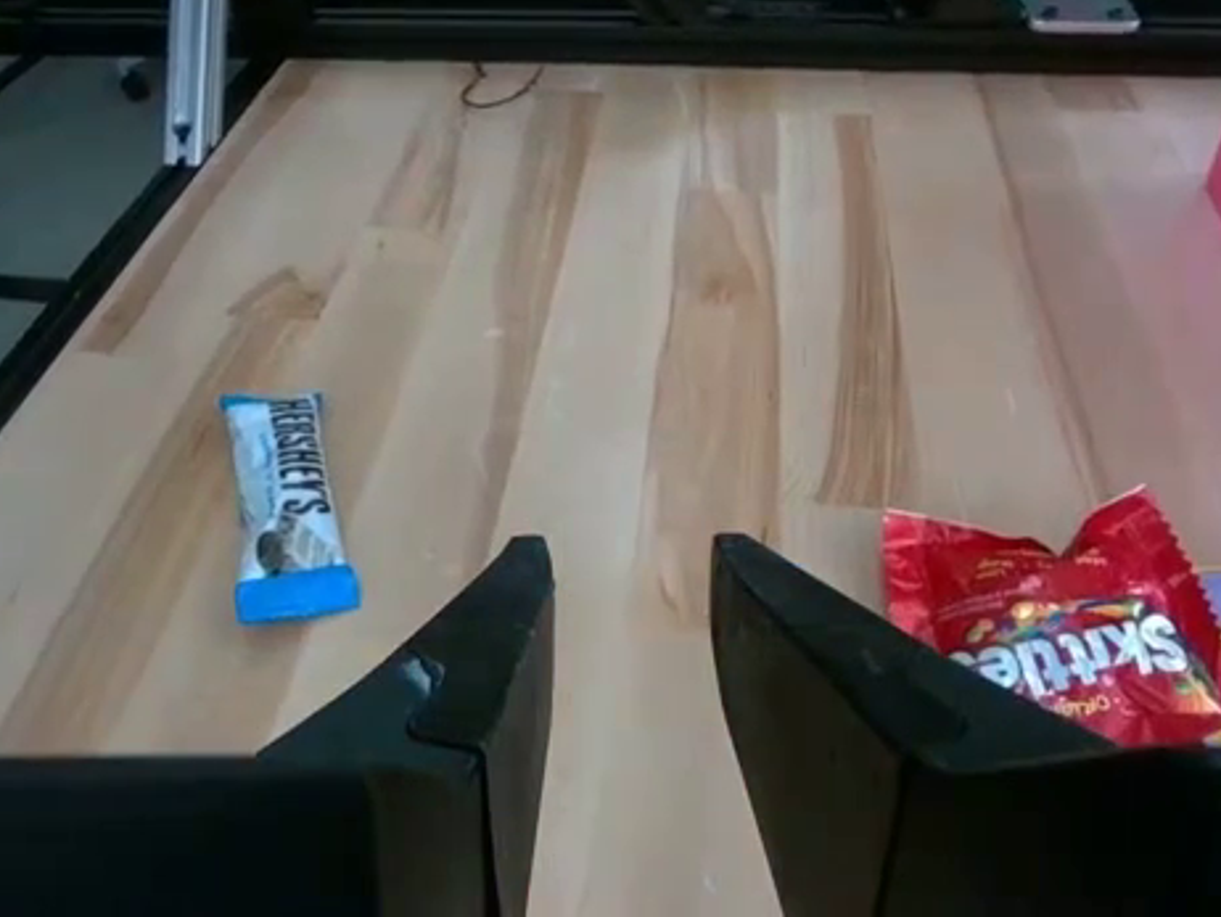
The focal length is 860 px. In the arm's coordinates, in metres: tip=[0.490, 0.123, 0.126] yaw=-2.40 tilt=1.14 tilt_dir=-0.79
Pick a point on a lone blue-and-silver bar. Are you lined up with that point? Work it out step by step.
Lone blue-and-silver bar: pixel (292, 506)
Spot straight below the gripper: (654, 894)
Error right in the picture ≈ -0.102 m
Error up in the picture ≈ 0.103 m
Picture right, in the arm's axes = (cos(yaw), sin(yaw)) = (cos(-2.40), sin(-2.40)) = (-0.737, -0.675)
Picture up, in the arm's axes = (-sin(yaw), cos(yaw)) = (0.675, -0.737)
Move = error right × picture right + error up × picture up = -0.102 × (-0.737, -0.675) + 0.103 × (0.675, -0.737) = (0.145, -0.007) m
New position = tip + move = (0.490, 0.123) + (0.145, -0.007) = (0.635, 0.116) m
Length of the move = √(0.145² + (-0.007)²) = 0.145 m
Lined up (within 0.02 m)? 0.145 ≥ 0.02, so no
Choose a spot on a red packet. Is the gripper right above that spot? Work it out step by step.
Red packet: pixel (1039, 624)
Spot straight below the gripper: (654, 894)
Error right in the picture ≈ 0.102 m
Error up in the picture ≈ 0.055 m
Picture right, in the arm's axes = (cos(yaw), sin(yaw)) = (cos(-2.40), sin(-2.40)) = (-0.737, -0.675)
Picture up, in the arm's axes = (-sin(yaw), cos(yaw)) = (0.675, -0.737)
Move = error right × picture right + error up × picture up = 0.102 × (-0.737, -0.675) + 0.055 × (0.675, -0.737) = (-0.038, -0.109) m
New position = tip + move = (0.490, 0.123) + (-0.038, -0.109) = (0.452, 0.014) m
Length of the move = √((-0.038)² + (-0.109)²) = 0.115 m
Lined up (within 0.02 m)? 0.115 ≥ 0.02, so no
